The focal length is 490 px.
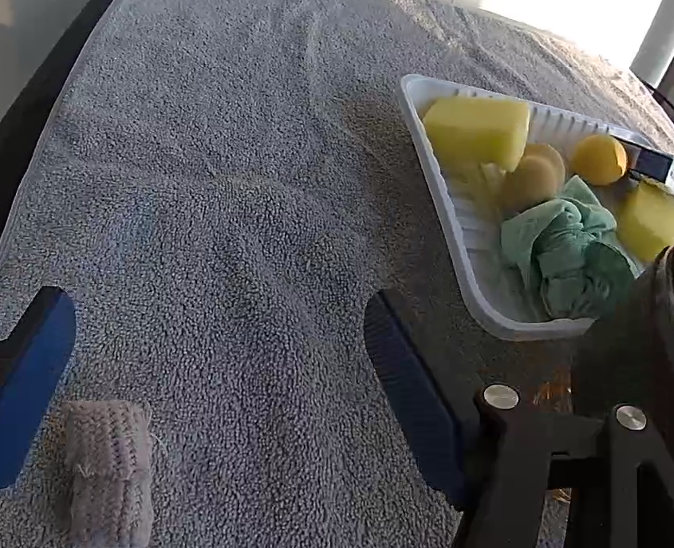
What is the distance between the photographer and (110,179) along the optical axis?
8.84 inches

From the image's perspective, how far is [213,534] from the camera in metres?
0.15

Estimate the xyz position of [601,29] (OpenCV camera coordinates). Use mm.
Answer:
(458, -354, 651)

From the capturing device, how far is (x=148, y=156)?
244mm

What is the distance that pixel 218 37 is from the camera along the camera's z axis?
0.34 metres

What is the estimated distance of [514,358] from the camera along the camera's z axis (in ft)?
0.78

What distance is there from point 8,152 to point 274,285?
0.17 m

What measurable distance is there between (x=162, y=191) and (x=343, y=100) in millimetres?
156

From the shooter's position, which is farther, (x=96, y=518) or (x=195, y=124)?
(x=195, y=124)

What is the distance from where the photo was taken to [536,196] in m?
0.27

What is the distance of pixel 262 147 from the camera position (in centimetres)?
27.5

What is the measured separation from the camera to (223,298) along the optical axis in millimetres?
212

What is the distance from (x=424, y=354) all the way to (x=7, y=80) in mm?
804

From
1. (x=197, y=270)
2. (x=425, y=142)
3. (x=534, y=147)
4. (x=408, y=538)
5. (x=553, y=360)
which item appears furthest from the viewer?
(x=534, y=147)

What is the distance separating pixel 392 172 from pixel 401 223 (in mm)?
43

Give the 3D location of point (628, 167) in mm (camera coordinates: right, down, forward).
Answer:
(240, -68, 342)

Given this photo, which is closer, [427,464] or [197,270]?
[427,464]

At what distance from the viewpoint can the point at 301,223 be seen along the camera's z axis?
24.4 centimetres

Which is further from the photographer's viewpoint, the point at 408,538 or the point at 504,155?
the point at 504,155

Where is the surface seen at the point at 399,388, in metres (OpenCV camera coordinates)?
(0.014, 0.024, 0.100)

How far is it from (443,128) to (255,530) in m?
0.23

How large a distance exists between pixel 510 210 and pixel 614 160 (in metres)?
0.13

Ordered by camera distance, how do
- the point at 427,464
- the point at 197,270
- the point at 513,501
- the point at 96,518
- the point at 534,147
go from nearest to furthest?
the point at 513,501, the point at 427,464, the point at 96,518, the point at 197,270, the point at 534,147
